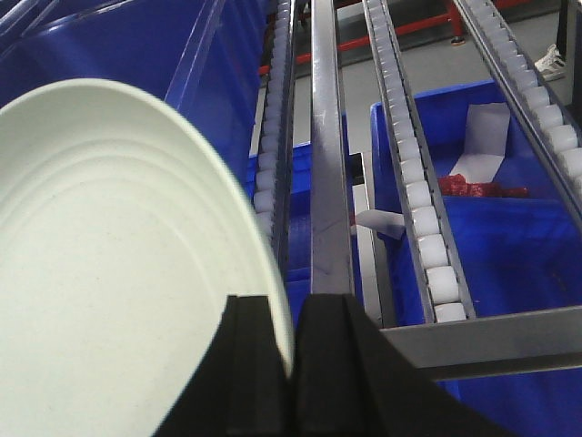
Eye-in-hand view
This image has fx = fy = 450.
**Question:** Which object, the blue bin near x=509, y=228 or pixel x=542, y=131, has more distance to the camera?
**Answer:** I'd go with the blue bin near x=509, y=228.

